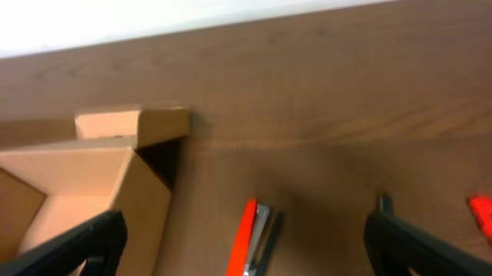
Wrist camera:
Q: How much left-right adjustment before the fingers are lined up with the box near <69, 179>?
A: left: 0.215 metres
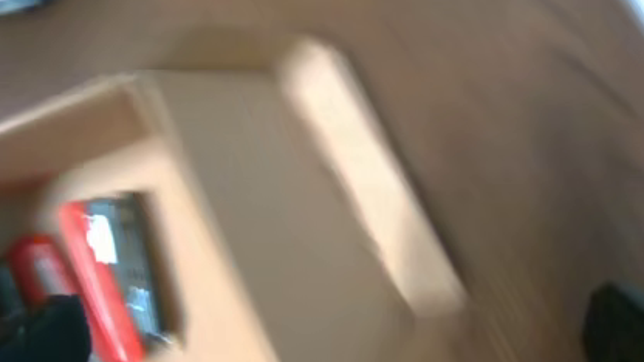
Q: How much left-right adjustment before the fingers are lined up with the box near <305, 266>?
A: left: 0.013 metres
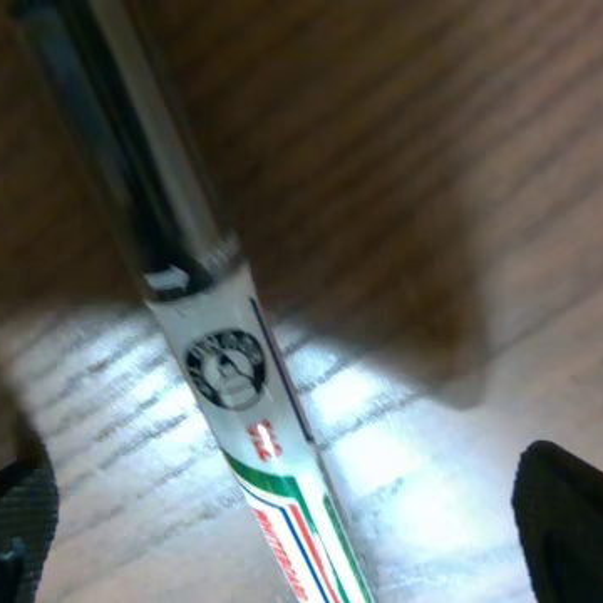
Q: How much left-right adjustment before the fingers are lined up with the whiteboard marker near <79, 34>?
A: left: 0.020 metres
